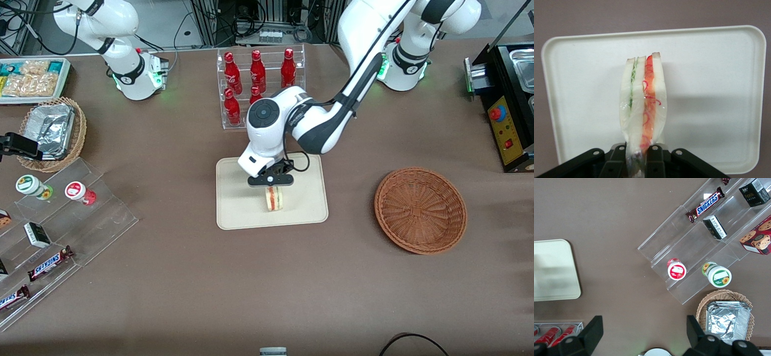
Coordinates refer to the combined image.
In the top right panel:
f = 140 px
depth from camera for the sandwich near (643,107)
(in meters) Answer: 0.137 m
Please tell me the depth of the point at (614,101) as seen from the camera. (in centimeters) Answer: 26.7 cm
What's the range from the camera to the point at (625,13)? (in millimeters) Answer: 246 mm
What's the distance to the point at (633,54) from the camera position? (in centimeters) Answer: 25.3 cm
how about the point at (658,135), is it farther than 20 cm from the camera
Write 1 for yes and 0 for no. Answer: 0
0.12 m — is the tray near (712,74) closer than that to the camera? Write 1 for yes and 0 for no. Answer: 0
